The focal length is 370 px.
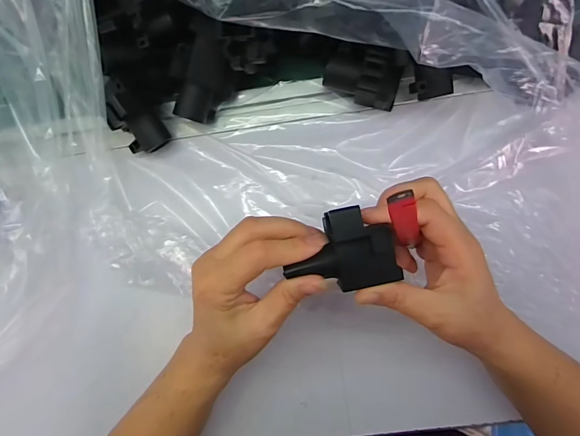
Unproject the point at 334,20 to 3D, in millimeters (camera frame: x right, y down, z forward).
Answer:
(33, -144, 267)

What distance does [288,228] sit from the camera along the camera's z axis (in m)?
0.231

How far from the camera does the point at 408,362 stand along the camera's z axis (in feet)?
1.095

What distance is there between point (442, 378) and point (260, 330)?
193mm

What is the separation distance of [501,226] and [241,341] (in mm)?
256

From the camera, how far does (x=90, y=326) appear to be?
364mm

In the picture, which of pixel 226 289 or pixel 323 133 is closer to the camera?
pixel 226 289

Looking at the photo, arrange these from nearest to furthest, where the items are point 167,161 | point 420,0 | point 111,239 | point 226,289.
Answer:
point 226,289 → point 420,0 → point 111,239 → point 167,161

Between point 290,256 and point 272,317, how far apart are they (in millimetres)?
42

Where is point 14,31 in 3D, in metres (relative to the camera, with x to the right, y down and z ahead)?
(-0.242, -0.163, 0.321)

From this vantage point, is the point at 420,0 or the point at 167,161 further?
the point at 167,161

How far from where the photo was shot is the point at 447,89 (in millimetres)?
316

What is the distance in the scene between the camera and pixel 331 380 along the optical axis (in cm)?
33.8

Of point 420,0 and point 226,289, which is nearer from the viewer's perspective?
point 226,289

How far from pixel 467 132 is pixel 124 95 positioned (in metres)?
0.319

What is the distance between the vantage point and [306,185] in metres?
0.353

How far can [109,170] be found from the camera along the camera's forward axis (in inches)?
13.67

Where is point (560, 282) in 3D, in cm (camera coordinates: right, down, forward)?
(23.7, 5.6, 32.2)

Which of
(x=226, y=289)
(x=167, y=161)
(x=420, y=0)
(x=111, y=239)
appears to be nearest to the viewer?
(x=226, y=289)

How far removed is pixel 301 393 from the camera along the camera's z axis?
34.0 cm

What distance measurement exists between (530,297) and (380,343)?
0.138m

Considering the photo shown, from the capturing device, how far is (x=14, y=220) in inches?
12.62

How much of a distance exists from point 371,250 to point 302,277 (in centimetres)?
4.4
